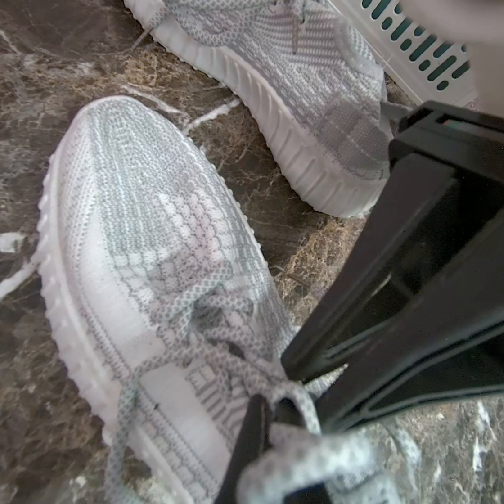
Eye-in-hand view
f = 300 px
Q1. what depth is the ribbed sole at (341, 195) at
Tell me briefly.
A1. It's roughly 18.5 cm from the lens.

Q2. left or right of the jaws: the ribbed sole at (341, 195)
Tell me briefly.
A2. It's right for the ribbed sole at (341, 195).

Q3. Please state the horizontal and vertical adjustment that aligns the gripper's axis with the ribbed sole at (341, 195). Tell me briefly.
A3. You'd move 4.2 cm right and 2.6 cm up.

